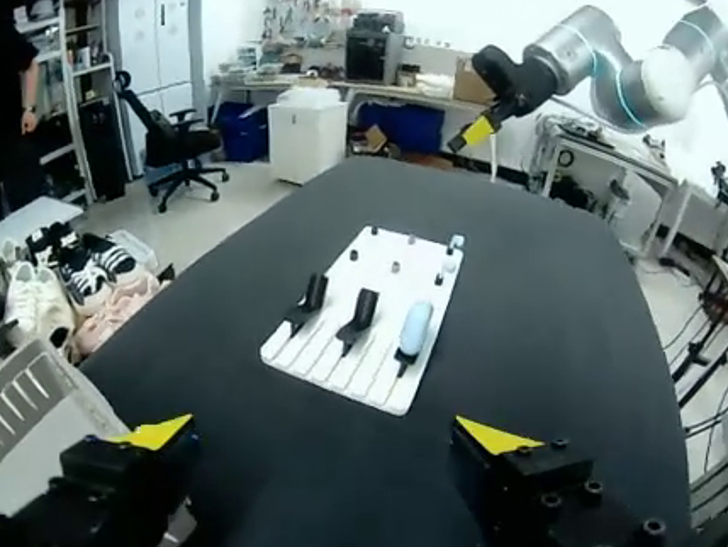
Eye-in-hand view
Prompt: Compute the depth of the surface at (372, 9) in camera coordinates. (in feet)
Response: 8.4 ft, roughly.

Prompt: If I'm looking through this camera, how far away is the surface at (562, 396) in feet?
Response: I'd say 1.1 ft.

Prompt: depth from camera for the surface at (211, 286)
(in feet)
Response: 1.4 ft, roughly.

Prompt: Looking at this photo, would you say the surface at (141, 90) is nearer to the camera than the surface at (80, 107)? Yes or no?
Response: No

Prompt: Compared with the surface at (538, 129), is the surface at (280, 21) closer to the camera? Yes or no?
Response: No

